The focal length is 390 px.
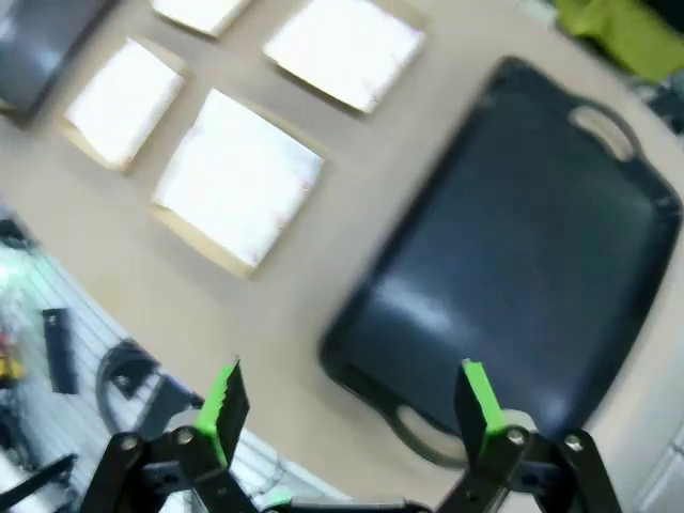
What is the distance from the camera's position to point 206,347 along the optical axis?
1.247 feet

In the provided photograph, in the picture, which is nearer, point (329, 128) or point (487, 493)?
point (487, 493)

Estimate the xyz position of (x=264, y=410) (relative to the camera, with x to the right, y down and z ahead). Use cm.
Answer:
(-8.1, 15.0, 37.5)

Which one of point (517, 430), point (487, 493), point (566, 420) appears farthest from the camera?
point (566, 420)

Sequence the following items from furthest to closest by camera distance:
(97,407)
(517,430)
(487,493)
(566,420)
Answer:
(97,407) → (566,420) → (517,430) → (487,493)

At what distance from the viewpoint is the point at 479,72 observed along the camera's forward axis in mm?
378

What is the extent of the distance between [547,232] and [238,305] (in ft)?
1.066

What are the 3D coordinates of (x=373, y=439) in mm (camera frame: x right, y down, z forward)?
(31, 177, 367)

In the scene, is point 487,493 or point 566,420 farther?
point 566,420

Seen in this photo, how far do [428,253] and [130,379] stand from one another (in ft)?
1.578

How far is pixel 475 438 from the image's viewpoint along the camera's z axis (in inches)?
4.10

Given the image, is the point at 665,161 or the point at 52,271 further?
the point at 52,271

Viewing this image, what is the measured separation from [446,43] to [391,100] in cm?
10.4

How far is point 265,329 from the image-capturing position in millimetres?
377

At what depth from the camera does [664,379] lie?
0.348 meters

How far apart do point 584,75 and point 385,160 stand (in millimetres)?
289

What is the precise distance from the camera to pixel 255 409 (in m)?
0.375

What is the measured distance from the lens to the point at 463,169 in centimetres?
36.9

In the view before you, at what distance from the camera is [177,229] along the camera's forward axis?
36.4 cm

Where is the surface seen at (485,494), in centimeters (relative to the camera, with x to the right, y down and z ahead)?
(3.0, 4.9, 6.9)

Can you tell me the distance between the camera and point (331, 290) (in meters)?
0.375

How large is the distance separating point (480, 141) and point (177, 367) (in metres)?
0.397

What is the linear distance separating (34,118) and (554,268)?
27.21 inches
